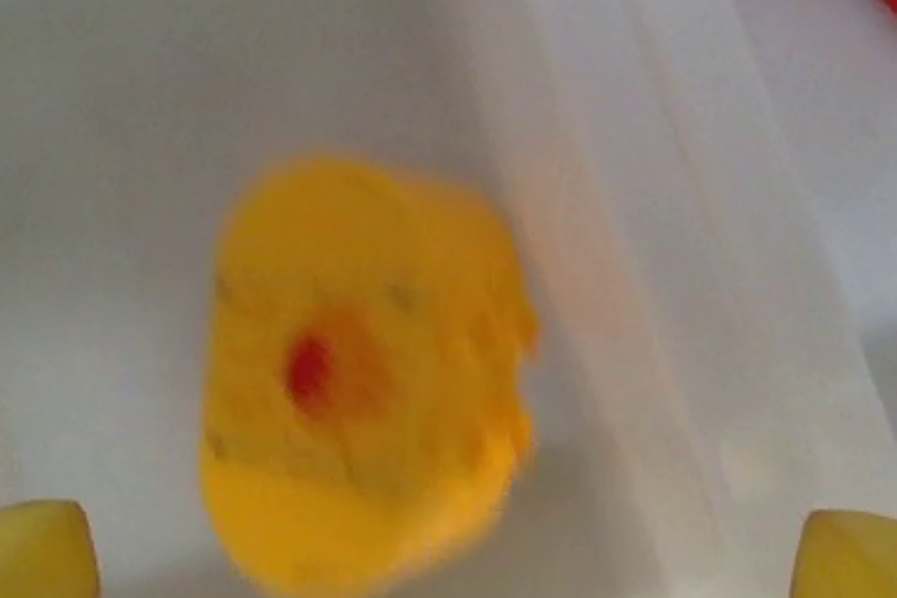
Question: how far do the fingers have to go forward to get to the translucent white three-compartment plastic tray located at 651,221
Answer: approximately 2.4 centimetres

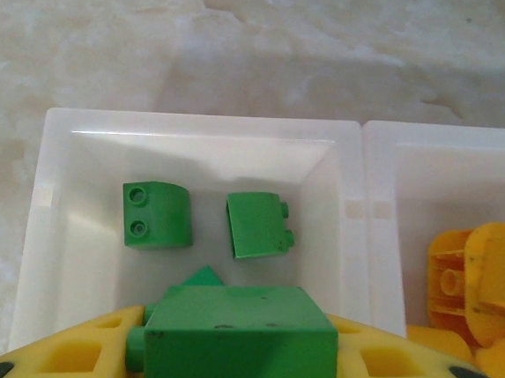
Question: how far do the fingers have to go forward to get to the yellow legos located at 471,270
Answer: approximately 6.5 centimetres

